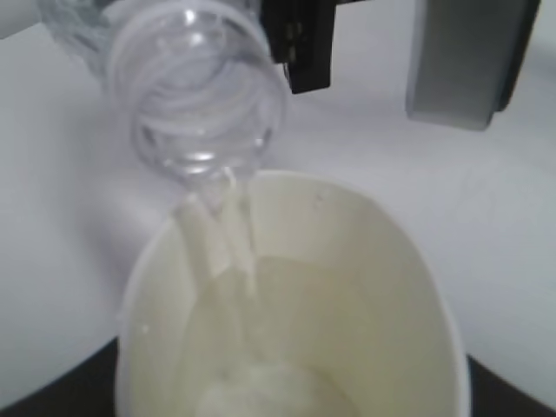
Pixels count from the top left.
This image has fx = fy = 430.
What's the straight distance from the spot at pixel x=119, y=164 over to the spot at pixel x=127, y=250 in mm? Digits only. 73
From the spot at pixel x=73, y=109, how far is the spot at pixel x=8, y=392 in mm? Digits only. 210
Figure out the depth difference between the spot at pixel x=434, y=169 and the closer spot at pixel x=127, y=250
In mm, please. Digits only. 44
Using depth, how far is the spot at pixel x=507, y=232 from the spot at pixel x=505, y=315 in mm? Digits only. 57
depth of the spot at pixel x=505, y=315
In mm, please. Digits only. 231
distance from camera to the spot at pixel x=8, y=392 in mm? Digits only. 203
